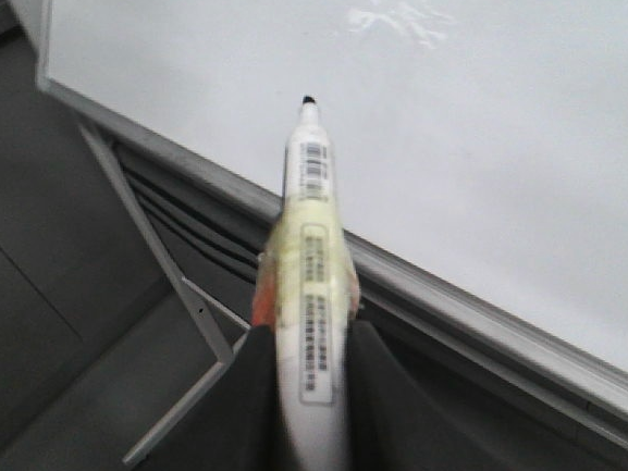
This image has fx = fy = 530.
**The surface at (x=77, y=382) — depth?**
133.9 cm

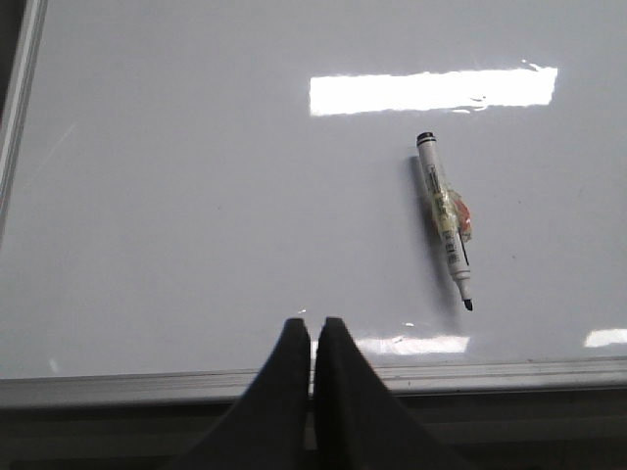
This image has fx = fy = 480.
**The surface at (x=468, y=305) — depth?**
33.4 cm

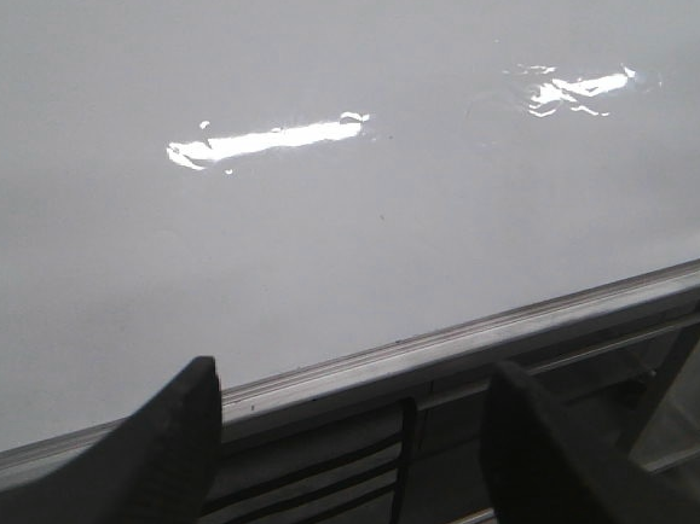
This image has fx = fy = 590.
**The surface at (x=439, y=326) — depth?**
36.1 cm

